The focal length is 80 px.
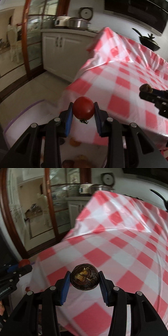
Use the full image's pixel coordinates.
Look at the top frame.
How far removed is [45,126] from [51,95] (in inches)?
40.65

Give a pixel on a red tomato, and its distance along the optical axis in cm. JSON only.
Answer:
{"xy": [83, 108], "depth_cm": 9.9}

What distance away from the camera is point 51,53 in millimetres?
1019

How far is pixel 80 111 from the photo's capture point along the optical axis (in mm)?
97

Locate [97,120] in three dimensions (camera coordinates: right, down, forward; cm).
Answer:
(1.6, 4.3, 8.5)

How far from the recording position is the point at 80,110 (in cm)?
9.8

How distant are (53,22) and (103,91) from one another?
5.030ft

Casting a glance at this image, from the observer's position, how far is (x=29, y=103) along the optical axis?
32.72 inches

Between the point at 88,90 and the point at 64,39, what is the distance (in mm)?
834

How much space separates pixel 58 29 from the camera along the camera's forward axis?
29.07 inches

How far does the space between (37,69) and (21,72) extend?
0.446 meters

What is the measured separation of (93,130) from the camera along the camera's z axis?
146mm

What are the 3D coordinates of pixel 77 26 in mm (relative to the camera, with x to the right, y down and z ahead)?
(-89, -769, 866)

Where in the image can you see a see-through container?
(23, 116)

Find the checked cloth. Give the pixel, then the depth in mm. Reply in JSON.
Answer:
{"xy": [133, 82], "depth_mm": 265}

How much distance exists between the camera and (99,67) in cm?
30.0

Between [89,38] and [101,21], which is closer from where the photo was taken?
[89,38]

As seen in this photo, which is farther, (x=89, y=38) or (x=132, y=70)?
(x=89, y=38)

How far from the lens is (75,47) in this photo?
31.14 inches

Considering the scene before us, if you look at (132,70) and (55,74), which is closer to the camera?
(132,70)
